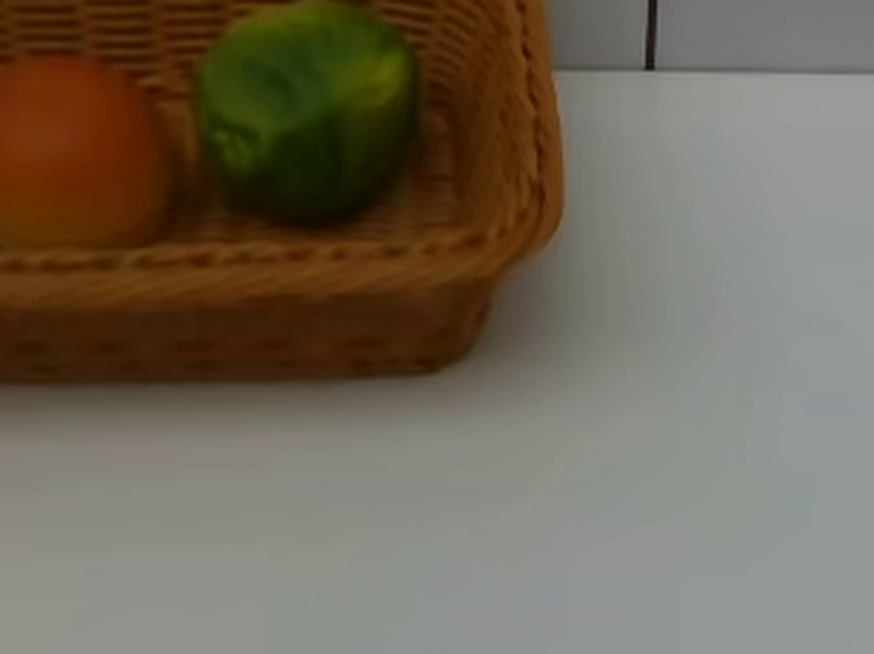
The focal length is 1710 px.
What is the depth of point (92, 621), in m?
0.468
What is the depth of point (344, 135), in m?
0.521
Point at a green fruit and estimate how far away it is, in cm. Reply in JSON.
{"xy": [307, 87], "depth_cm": 51.4}
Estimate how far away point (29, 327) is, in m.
0.493
